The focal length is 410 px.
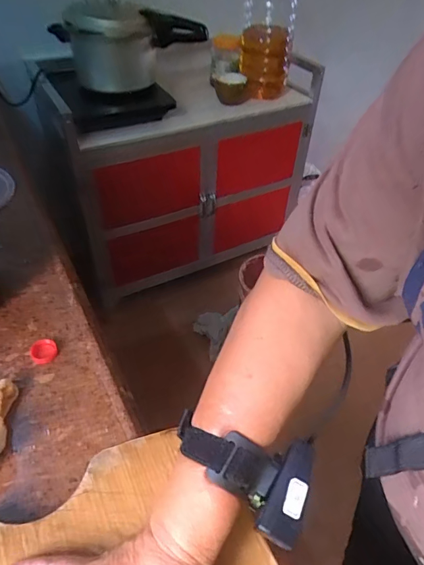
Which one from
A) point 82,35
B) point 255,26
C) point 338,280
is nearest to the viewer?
point 338,280

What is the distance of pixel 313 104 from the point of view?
1.245 meters

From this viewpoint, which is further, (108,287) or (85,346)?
(108,287)

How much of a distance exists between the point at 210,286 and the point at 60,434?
1.111 m

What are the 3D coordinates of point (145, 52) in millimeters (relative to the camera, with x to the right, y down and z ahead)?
(-164, -566, 1010)

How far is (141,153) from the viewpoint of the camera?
1.045 meters

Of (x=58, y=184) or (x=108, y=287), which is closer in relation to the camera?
(x=58, y=184)

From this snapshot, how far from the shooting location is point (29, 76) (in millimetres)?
1020

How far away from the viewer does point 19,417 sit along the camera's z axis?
16.59 inches

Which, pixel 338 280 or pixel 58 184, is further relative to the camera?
pixel 58 184

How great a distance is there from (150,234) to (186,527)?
3.471 ft

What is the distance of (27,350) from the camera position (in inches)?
18.82

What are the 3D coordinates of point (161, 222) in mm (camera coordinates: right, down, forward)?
(-154, -183, 1258)

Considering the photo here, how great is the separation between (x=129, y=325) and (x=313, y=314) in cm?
120.2

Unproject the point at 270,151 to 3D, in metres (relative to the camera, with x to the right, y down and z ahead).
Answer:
(0.182, -0.405, 1.265)

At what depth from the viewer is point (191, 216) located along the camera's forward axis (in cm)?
129.3

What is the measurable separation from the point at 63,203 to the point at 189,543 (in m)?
0.956

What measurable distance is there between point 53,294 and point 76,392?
0.152 m

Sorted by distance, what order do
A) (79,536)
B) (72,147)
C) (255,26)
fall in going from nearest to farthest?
(79,536)
(72,147)
(255,26)

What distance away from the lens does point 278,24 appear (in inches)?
43.10

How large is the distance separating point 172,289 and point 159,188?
1.322 ft

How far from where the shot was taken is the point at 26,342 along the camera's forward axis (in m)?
0.484

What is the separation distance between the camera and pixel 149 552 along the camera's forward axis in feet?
0.891
